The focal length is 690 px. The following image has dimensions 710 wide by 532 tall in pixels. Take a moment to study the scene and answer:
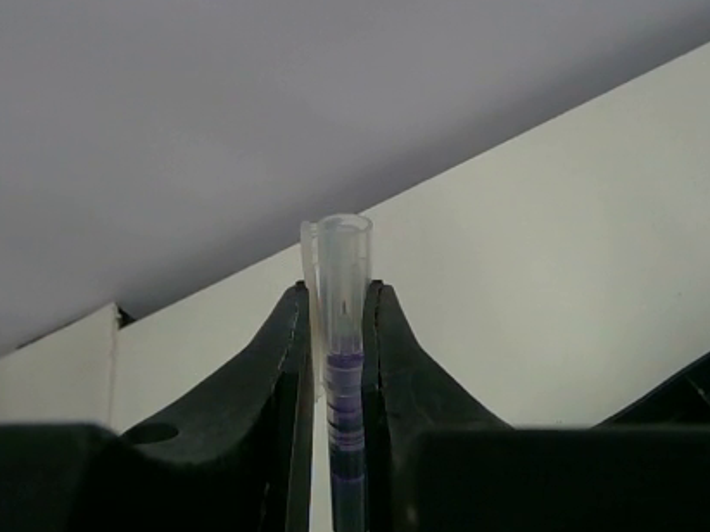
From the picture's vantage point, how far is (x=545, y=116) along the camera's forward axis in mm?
474

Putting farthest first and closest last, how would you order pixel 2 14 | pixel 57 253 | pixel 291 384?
pixel 57 253 > pixel 2 14 > pixel 291 384

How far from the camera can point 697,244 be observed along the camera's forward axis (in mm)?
346

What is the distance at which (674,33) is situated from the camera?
17.42 inches

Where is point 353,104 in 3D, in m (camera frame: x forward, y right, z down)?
(0.439, -0.001, -0.105)

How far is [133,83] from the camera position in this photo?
1.314ft

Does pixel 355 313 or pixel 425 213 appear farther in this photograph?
pixel 425 213

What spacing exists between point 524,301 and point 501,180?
0.094m

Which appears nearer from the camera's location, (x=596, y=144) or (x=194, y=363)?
(x=596, y=144)

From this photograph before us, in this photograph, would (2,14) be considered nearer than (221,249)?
Yes

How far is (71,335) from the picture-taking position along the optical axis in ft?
1.744

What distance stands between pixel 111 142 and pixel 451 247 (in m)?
0.223

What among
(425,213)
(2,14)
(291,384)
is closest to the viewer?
(291,384)

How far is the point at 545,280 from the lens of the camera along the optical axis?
37.5 centimetres

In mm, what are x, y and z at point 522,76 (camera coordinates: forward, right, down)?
(447, 112, -127)

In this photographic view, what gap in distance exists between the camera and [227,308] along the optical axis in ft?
1.566

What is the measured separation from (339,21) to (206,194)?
6.05 inches

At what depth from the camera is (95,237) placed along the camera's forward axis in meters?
0.484

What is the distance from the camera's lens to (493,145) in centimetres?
48.6

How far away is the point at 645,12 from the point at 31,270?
45.9 centimetres

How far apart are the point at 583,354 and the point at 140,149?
0.961ft

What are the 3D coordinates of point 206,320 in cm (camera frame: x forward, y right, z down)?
(48.0, -10.3, 3.7)

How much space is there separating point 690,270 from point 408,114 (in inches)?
7.98
